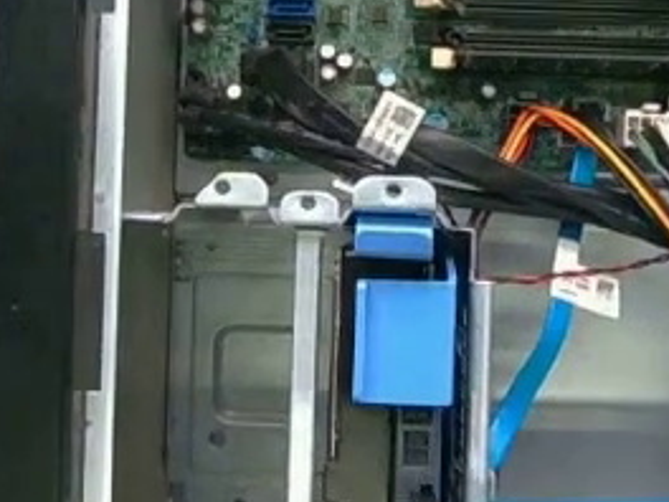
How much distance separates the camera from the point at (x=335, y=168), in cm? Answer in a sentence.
The distance from the camera to the point at (x=335, y=168) is 29 cm.
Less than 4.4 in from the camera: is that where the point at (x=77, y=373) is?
nope
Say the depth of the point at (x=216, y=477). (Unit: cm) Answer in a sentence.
Relative to the camera, the point at (x=216, y=477) sits at a depth of 37 cm.
